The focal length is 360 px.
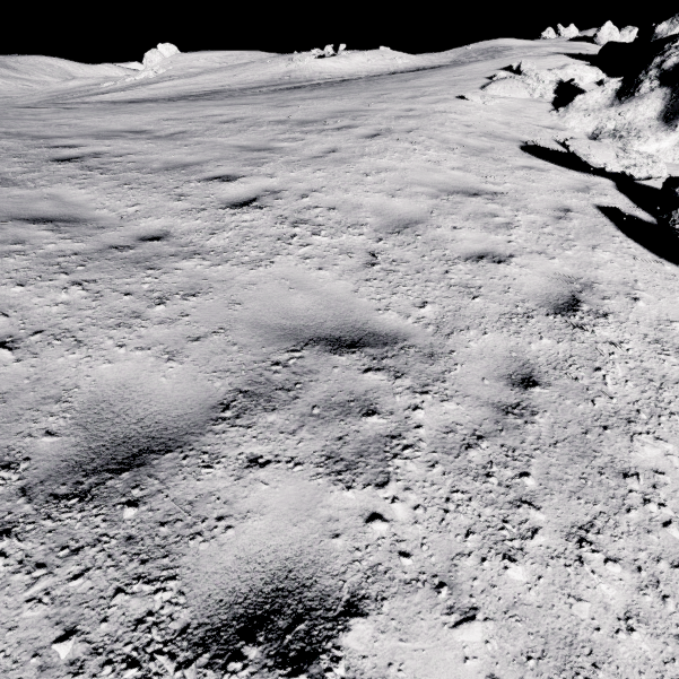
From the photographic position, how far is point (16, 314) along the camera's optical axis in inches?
110

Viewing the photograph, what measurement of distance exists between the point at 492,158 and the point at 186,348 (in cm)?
725

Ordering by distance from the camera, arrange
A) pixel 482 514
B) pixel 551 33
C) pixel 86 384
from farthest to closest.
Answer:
pixel 551 33
pixel 86 384
pixel 482 514

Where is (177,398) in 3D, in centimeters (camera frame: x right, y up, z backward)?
(-104, -38, -229)

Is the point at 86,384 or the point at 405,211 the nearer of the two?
the point at 86,384

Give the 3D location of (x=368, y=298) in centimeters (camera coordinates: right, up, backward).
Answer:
(28, 39, -352)

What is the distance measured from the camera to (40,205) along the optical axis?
187 inches

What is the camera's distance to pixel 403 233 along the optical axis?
4.65 m

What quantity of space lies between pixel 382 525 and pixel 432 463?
19.7 inches

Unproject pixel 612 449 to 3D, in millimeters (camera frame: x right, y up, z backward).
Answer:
(1753, -706, -2341)

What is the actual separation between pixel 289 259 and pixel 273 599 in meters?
3.22

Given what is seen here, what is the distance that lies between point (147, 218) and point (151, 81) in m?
52.2

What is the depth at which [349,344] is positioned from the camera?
293 cm

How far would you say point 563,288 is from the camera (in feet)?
12.8

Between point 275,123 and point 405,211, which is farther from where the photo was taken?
point 275,123

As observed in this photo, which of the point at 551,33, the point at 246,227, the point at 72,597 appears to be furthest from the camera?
the point at 551,33

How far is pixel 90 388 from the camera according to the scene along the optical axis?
7.49 ft

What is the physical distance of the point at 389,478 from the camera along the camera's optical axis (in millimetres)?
1990

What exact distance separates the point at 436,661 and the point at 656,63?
13663mm

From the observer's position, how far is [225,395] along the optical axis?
7.71 feet

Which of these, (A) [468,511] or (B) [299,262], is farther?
(B) [299,262]

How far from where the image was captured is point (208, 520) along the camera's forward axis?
1.71 meters

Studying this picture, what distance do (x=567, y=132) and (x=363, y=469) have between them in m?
11.5
